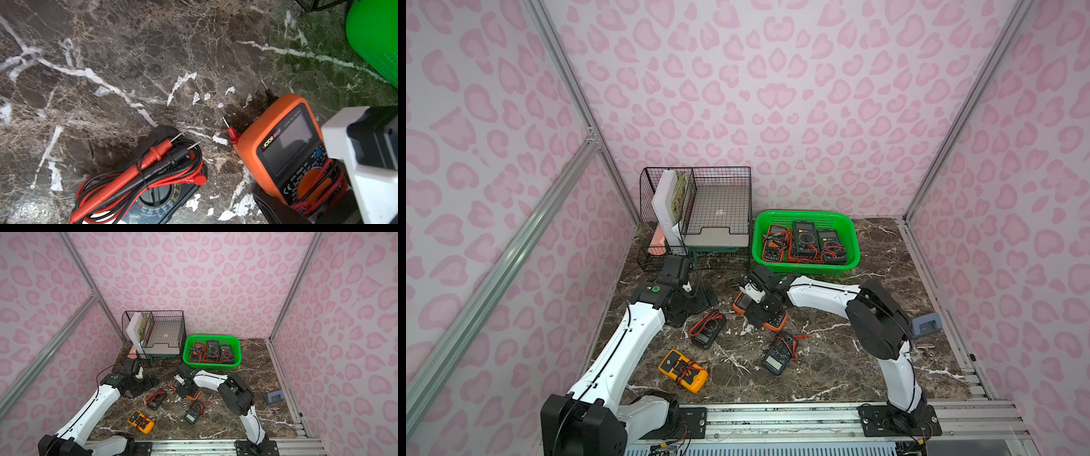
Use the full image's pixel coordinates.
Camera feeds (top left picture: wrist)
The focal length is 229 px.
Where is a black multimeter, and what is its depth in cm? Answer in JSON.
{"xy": [135, 194], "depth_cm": 17.8}
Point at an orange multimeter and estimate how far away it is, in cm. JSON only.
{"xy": [285, 151], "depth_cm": 22.3}
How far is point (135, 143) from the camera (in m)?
0.218
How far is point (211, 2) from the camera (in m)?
0.223
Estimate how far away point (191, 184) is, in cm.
21.3
